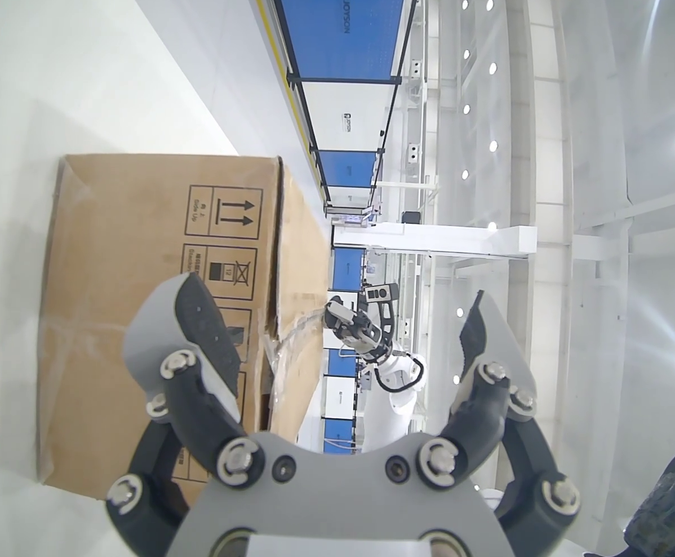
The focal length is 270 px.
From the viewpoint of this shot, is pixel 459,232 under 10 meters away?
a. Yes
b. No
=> a. Yes
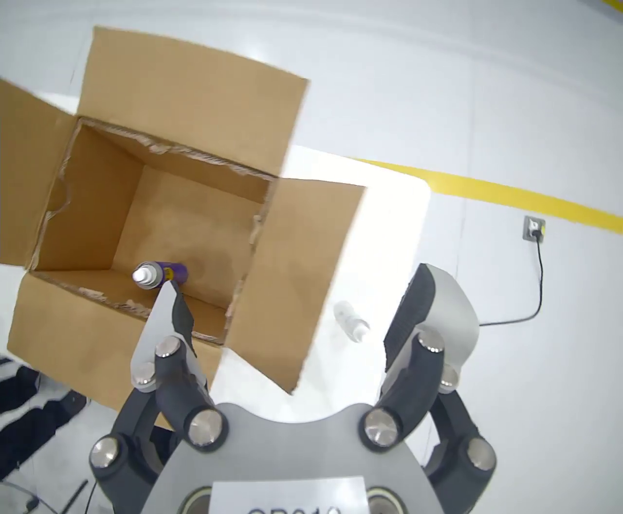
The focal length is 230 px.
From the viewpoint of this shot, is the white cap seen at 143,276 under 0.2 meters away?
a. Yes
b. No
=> b. No
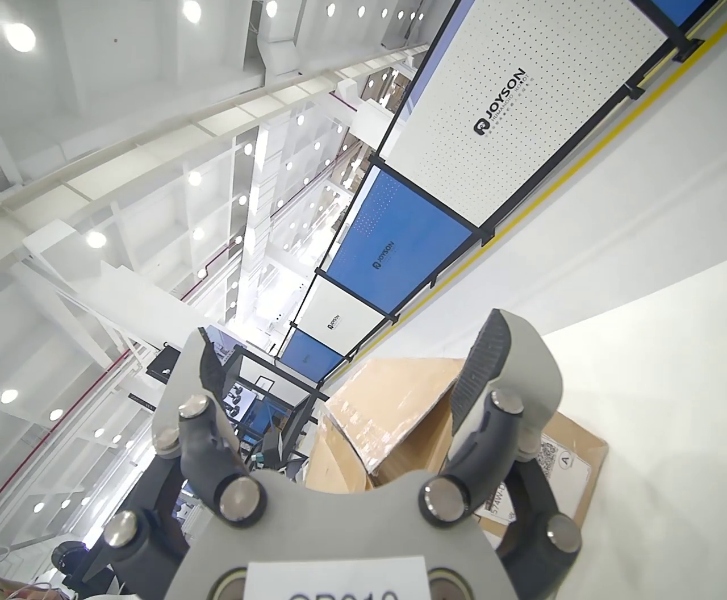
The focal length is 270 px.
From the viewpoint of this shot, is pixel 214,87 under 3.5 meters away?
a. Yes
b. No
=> b. No
